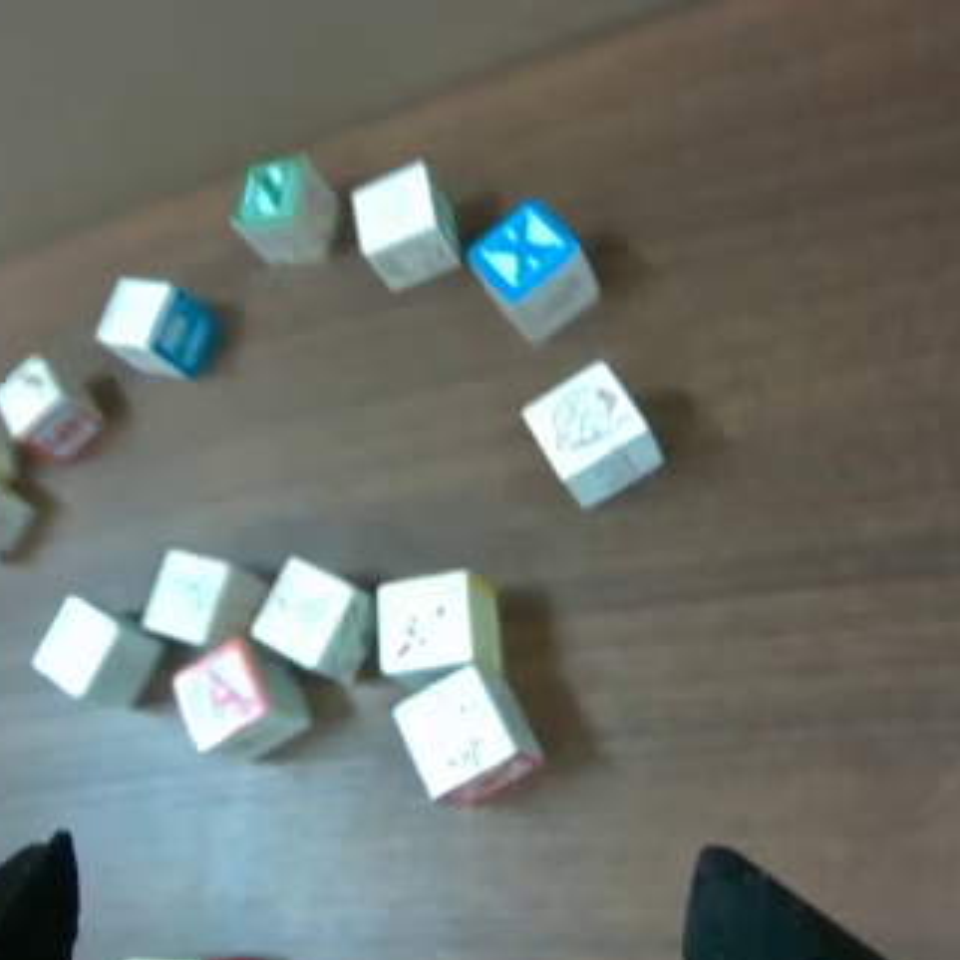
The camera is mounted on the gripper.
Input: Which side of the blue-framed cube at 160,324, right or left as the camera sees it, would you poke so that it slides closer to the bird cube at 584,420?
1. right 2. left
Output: 2
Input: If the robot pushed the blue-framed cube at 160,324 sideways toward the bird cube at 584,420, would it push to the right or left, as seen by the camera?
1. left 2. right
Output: 2
